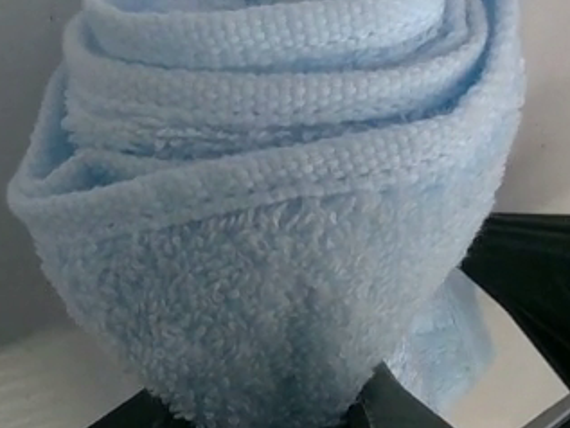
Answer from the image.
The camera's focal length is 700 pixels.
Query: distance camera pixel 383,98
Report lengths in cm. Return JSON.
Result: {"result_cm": 8.9}
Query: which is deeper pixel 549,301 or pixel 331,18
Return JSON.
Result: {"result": "pixel 549,301"}
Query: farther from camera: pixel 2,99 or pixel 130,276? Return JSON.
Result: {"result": "pixel 2,99"}
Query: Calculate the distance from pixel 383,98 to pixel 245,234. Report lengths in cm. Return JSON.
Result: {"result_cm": 2.5}
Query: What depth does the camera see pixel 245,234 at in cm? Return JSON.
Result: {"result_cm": 8.5}
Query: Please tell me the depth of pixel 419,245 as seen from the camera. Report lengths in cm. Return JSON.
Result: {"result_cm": 9.2}
